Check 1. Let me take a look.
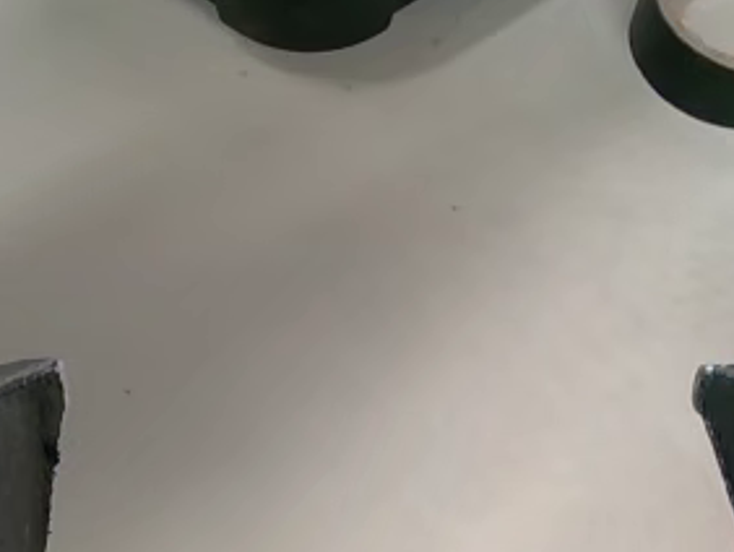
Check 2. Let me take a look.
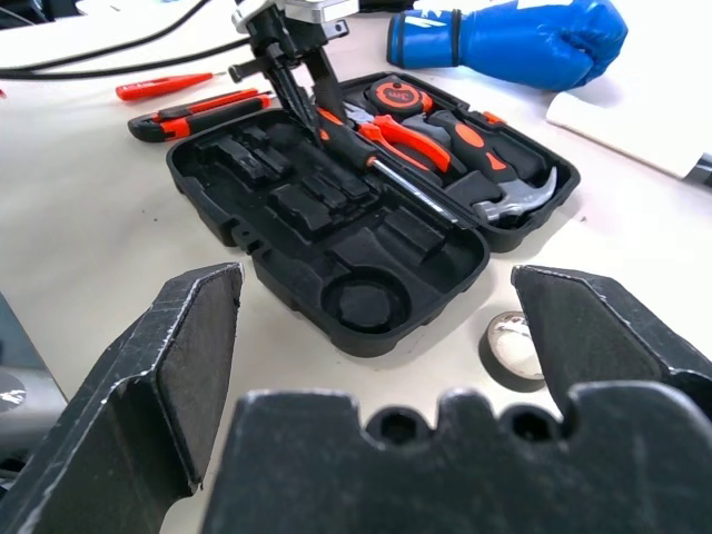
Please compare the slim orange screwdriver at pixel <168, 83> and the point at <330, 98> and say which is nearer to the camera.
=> the point at <330, 98>
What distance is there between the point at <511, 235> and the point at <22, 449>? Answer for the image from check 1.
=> 153 mm
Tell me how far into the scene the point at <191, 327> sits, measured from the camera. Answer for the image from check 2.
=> 69 mm
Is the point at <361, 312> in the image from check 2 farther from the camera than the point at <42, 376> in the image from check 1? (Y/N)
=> Y
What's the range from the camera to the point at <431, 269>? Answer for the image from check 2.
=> 298 mm
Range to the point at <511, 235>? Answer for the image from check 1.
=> 224 mm
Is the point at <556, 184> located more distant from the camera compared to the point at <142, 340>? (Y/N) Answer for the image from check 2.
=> Y
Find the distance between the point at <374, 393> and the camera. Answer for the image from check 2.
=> 250 mm
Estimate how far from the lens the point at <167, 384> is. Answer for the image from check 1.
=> 201 mm
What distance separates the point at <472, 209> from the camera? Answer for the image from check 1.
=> 226 mm
